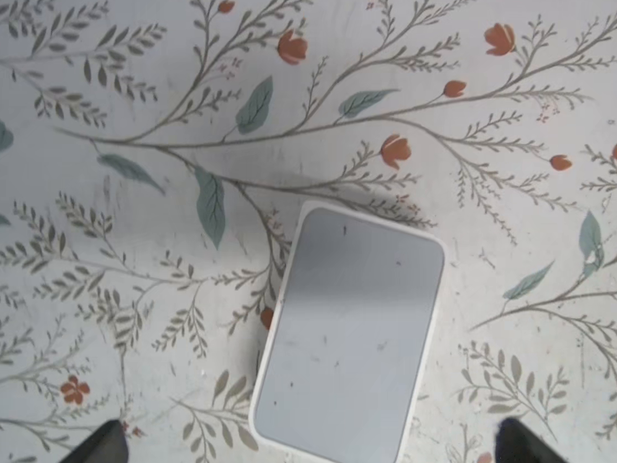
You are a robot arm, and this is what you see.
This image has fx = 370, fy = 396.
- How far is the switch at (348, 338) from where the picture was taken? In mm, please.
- Somewhere near 165 millimeters.
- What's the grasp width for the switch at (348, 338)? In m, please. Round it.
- About 0.07 meters, judging by the image.
